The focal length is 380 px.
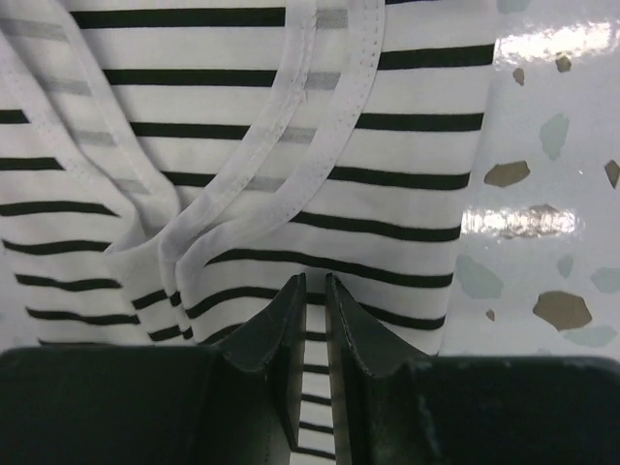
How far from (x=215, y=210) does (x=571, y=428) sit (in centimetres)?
13.2

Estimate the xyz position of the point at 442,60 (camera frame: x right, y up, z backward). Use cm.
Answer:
(3.7, 5.3, -11.3)

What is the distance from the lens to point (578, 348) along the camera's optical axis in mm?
146

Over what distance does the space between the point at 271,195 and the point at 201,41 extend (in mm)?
57

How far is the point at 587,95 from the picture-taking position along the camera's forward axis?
11.2 cm

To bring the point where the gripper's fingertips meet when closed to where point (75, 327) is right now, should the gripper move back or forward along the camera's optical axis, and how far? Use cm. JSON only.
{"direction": "forward", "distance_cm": 3.4}

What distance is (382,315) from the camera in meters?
0.152

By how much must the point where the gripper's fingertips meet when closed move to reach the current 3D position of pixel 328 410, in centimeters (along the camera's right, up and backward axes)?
(0.7, -6.4, -3.1)

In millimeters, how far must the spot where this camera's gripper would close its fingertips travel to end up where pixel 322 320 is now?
20

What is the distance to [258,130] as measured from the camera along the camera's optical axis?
0.439 ft

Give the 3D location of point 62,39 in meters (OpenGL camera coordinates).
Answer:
(-0.092, 0.071, -0.135)

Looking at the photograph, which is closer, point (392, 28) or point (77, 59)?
point (392, 28)

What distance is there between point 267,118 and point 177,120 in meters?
0.035

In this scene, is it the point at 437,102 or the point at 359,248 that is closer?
the point at 437,102

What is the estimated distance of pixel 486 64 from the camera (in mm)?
110

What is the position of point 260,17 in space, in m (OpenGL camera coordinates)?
(-0.018, 0.070, -0.120)

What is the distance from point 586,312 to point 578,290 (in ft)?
0.034

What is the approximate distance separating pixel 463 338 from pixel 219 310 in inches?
3.97

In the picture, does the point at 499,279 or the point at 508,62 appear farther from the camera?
the point at 499,279

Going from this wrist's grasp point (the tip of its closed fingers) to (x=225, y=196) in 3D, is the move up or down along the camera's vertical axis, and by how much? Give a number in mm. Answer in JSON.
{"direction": "up", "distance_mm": 34}

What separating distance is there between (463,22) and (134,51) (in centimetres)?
10.9

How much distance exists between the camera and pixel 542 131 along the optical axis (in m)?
0.118

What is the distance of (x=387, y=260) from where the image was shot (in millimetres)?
141

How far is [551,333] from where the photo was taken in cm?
14.5

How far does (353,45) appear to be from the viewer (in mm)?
118
